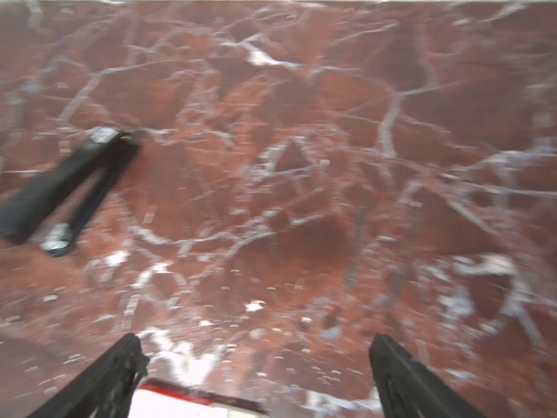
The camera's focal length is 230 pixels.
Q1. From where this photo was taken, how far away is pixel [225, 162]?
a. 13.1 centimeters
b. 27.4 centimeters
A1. b

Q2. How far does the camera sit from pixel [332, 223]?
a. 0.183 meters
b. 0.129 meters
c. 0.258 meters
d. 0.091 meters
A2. c

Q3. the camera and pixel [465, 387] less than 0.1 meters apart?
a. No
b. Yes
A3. a

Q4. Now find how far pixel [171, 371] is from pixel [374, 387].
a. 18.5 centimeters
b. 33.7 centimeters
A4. a

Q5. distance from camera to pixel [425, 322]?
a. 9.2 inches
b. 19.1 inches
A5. a

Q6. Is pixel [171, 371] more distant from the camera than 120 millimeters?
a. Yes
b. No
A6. a

